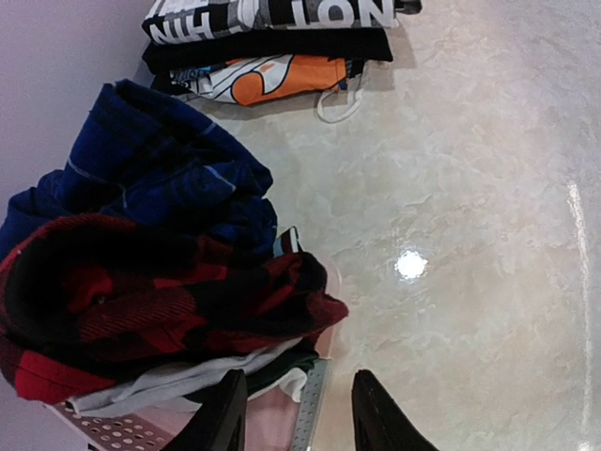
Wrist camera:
If this photo were printed on thin paper and viewed from the printed side, on which side would the plaid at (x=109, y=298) be: left or right?
[a] right
[b] left
Answer:
b
As seen from the camera, a string stretched from the gripper to the plaid would run in which direction, left or right?
[a] right
[b] left
Answer:
b
